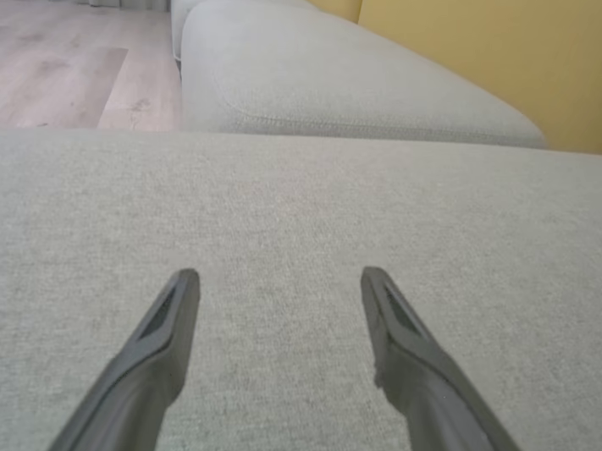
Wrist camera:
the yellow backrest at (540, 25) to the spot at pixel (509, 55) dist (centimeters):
7.9
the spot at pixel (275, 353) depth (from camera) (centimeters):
15.8
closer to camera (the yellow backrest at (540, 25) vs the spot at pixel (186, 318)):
spot at pixel (186, 318)
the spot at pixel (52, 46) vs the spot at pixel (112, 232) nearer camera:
spot at pixel (112, 232)
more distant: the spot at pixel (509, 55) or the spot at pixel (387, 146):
spot at pixel (509, 55)
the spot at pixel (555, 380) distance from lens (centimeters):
17.2
